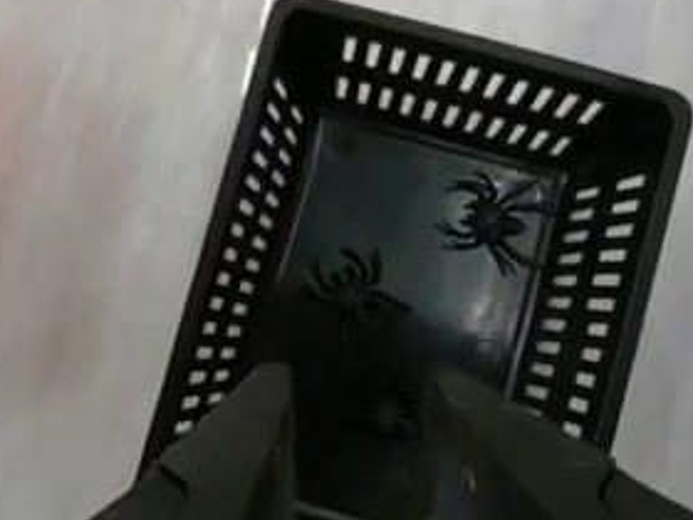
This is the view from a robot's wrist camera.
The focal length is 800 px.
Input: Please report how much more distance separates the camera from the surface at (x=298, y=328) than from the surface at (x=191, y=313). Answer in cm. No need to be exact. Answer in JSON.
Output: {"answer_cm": 5}
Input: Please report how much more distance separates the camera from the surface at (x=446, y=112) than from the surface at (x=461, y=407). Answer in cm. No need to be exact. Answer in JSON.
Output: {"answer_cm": 15}
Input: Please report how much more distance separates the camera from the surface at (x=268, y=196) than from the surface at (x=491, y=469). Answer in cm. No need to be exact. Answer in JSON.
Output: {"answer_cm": 15}
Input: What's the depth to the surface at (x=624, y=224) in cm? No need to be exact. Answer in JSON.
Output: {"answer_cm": 22}
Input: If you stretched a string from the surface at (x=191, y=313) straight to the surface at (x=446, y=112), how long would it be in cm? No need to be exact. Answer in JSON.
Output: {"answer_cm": 10}
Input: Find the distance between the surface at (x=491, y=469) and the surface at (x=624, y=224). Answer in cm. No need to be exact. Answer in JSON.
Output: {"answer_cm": 16}
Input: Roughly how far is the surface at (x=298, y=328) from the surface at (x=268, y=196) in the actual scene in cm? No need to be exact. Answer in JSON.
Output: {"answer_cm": 4}
